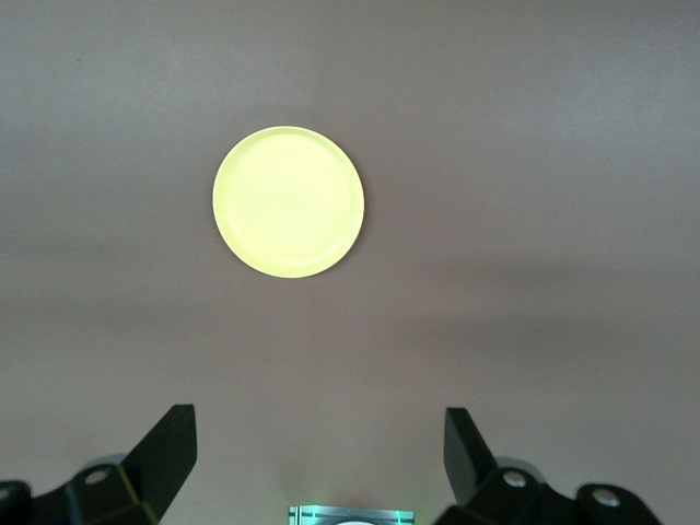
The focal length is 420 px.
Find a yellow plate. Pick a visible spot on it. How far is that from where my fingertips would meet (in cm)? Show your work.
Where the fingertips would meet: pixel (324, 418), depth ≈ 16.4 cm
Yellow plate: pixel (288, 188), depth ≈ 52.8 cm
Ahead = object depth − fingertip depth = 52.8 − 16.4 = 36.4 cm
Right of the fingertips ≈ -7.0 cm
Down from the fingertips ≈ -15.4 cm
Straight-line distance = √(ahead² + right² + down²) = √(36.4² + (-7.0)² + (-15.4)²) = 40.1 cm
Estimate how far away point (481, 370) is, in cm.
58.3
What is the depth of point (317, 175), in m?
0.523
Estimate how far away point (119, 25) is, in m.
0.493
